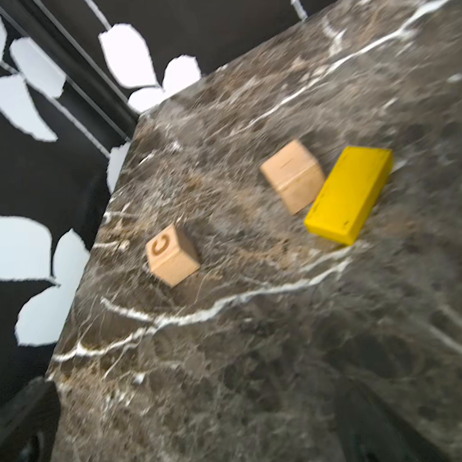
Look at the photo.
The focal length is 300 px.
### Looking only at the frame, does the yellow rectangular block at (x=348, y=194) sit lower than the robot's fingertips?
no

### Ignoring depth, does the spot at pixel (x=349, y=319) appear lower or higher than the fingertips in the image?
higher

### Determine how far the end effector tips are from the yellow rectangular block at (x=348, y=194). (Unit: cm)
about 14.4 centimeters

